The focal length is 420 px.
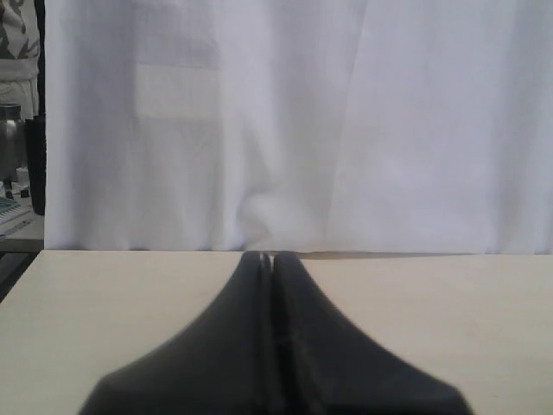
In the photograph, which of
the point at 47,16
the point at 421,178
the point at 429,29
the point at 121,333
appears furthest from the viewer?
the point at 421,178

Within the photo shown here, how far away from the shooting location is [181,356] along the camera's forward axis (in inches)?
2.56

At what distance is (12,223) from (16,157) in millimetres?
201

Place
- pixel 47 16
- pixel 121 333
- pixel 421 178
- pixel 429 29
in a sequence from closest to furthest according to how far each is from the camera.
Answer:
1. pixel 121 333
2. pixel 47 16
3. pixel 429 29
4. pixel 421 178

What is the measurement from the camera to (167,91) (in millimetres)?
580

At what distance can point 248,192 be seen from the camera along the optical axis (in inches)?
25.29

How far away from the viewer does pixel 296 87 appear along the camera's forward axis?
601mm

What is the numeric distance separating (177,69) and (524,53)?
50.6 cm

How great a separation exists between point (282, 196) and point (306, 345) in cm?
57.7

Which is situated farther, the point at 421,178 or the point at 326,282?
the point at 421,178

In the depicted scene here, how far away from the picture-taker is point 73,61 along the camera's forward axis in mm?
560

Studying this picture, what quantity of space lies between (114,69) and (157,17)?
8.9cm

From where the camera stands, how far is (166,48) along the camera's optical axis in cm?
56.5

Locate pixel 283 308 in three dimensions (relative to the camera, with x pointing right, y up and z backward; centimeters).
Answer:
(0.2, -2.4, -8.6)

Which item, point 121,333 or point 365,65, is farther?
point 365,65

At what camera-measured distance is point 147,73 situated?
1.877 ft

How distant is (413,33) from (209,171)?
34.9cm

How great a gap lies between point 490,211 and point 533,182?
8.4 centimetres

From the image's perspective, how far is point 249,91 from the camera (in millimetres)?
593

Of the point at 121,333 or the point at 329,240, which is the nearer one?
the point at 121,333

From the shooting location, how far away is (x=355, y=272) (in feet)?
2.074

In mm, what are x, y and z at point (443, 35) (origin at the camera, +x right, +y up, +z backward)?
(240, 218, -611)

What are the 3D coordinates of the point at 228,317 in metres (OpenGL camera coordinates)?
(-0.009, -0.024, -0.080)
